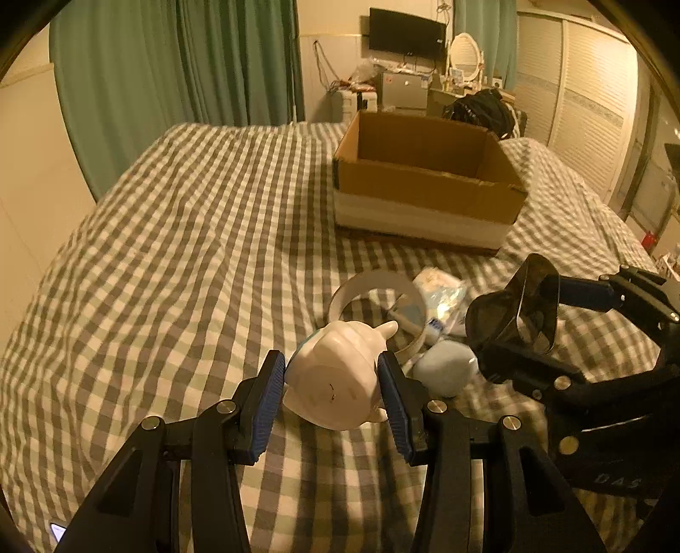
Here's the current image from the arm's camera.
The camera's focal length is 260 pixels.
camera range to the pale blue soft ball - 0.184 m
checked bedspread (x, y) - x=191, y=255
open cardboard box pixel - x=425, y=183
